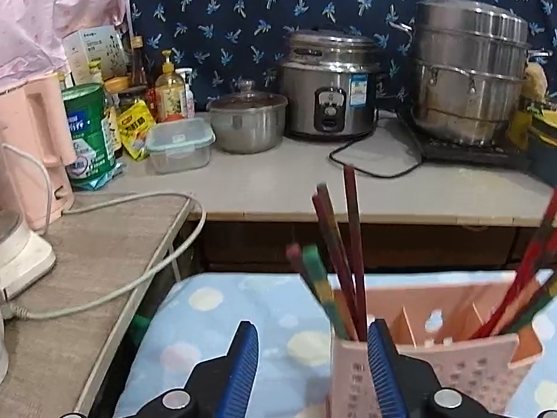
Prompt: How far off is the counter at pixel x=430, y=198 from whoever took this picture? Tell me briefly.
Response: The camera is 25.5 inches from the counter at pixel x=430, y=198.

Prompt: Teleop here, how wide is the rice cooker at pixel x=331, y=84 so I can set the jaws? Tell me briefly.
Response: About 9.3 inches across.

Prompt: Straight-line distance, the counter at pixel x=430, y=198 to the wooden shelf at pixel x=70, y=276? Tell me briefly.
Response: About 23.5 inches apart.

Prompt: Could you tell me how far apart the pink perforated utensil basket at pixel x=453, y=372 and the rice cooker at pixel x=331, y=84 really are? Tell me briefly.
Response: Roughly 27.3 inches.

